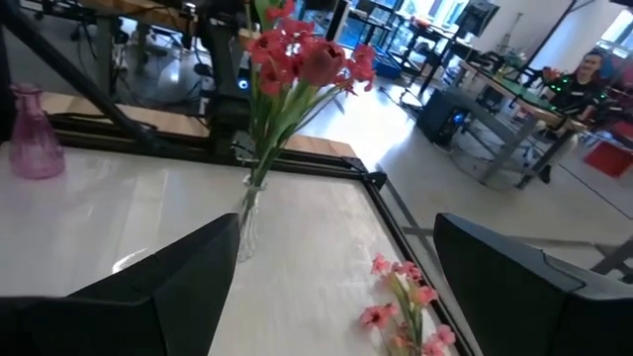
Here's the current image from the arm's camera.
Q1. How much distance separates the camera from the vase at pixel (x=247, y=218), in m? Round it.
A1. 0.48 m

Q2. Must the end effector translate rightward to align with the vase at pixel (x=247, y=218)?
A2. nope

